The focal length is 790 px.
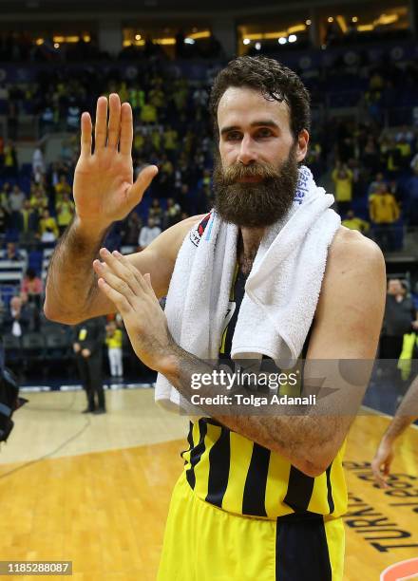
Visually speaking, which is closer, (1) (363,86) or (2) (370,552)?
(2) (370,552)

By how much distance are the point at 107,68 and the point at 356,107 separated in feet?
28.4

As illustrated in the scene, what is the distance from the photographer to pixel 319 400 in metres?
1.89

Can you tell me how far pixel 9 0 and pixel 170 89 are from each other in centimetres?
668

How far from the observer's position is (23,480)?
7949mm

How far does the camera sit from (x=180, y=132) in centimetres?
2258

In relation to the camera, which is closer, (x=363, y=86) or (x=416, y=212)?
(x=416, y=212)

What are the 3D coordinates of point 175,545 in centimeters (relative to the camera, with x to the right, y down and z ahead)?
(-9, 70, 219)

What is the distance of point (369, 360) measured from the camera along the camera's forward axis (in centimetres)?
194

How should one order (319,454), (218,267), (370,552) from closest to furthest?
(319,454) < (218,267) < (370,552)

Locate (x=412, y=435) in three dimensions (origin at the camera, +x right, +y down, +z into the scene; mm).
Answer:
(2576, 1832, 10031)

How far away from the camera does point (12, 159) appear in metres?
21.7

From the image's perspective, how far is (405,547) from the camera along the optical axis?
18.4ft

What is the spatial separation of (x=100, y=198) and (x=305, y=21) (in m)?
27.3

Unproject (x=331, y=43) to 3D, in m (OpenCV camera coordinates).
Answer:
(3.94, -7.99, 25.62)

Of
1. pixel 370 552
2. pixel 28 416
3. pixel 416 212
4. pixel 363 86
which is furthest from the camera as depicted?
pixel 363 86

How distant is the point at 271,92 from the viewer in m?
2.02

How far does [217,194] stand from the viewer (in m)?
2.16

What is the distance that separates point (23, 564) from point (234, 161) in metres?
3.00

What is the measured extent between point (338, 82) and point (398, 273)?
11335mm

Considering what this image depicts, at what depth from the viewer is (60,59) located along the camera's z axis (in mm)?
26562

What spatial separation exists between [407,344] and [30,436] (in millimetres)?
5074

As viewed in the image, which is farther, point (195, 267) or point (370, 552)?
point (370, 552)
